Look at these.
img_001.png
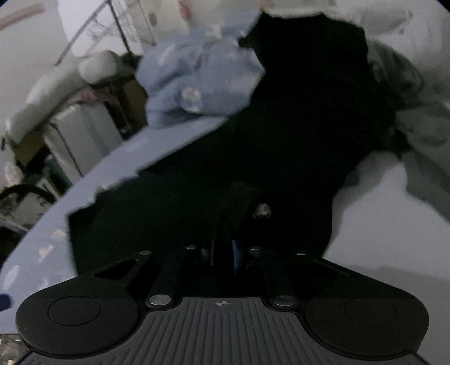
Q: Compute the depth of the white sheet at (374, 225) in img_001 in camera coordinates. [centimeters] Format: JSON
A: {"value_cm": 15.1}
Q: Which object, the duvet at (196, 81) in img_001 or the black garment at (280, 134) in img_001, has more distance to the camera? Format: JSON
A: {"value": "duvet"}
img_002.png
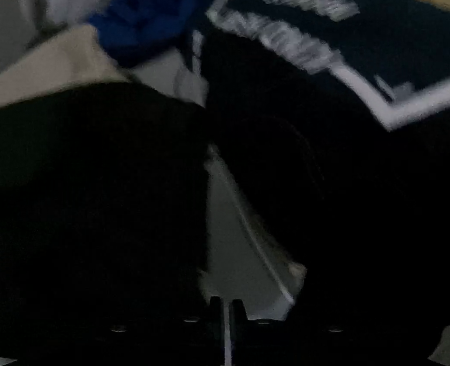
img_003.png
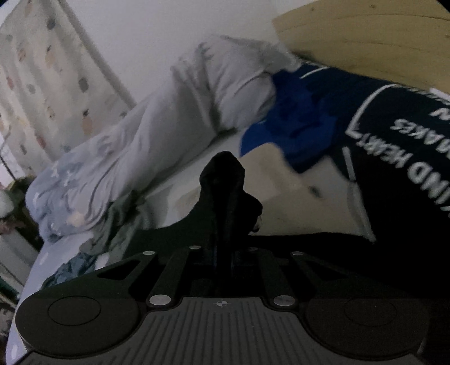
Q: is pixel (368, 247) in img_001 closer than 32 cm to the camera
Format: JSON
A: {"value": true}
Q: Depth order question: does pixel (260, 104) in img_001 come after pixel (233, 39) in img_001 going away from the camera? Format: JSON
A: {"value": false}
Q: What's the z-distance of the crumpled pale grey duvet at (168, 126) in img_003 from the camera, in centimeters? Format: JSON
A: {"value_cm": 67.9}
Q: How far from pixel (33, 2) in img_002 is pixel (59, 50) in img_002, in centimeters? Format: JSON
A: {"value_cm": 43.0}
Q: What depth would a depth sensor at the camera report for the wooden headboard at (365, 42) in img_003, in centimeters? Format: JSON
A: {"value_cm": 42.5}
